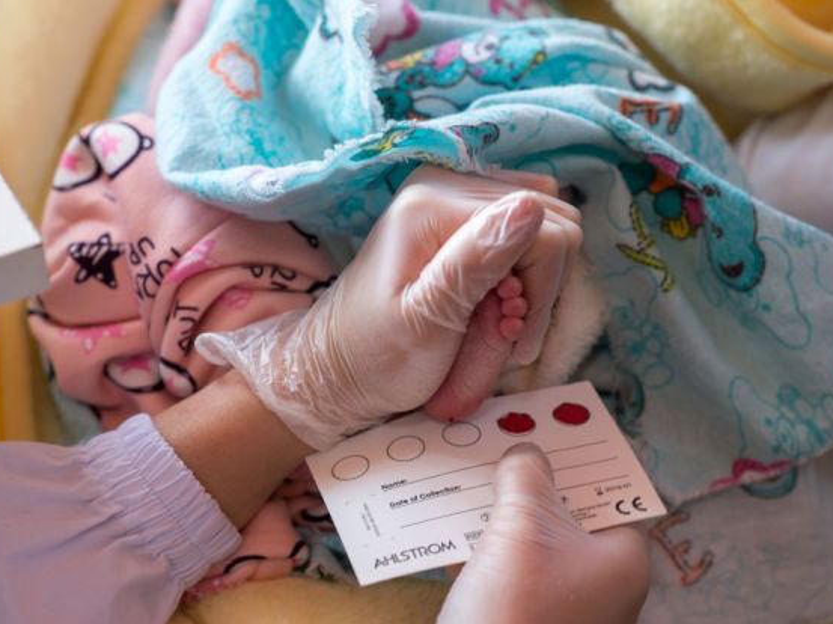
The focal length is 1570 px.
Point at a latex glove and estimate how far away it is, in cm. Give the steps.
Pixel: (404, 303)
Endpoints: (265, 403), (558, 201)
Size in the image = sqrt((558 - 265)^2 + (403 - 201)^2) = 356 px
True size ≈ 12.9 cm
Depth = focal length * true size / size in the image = 1570 * 12.9 / 356 = 56.9 cm
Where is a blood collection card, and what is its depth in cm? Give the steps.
Pixel: (452, 478)
Endpoints: (329, 508), (630, 448)
Size in the image = sqrt((630 - 329)^2 + (508 - 448)^2) = 307 px
True size ≈ 11.5 cm
Depth = focal length * true size / size in the image = 1570 * 11.5 / 307 = 58.8 cm
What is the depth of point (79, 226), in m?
0.639
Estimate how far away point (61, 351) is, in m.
0.622
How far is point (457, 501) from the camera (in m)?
0.577
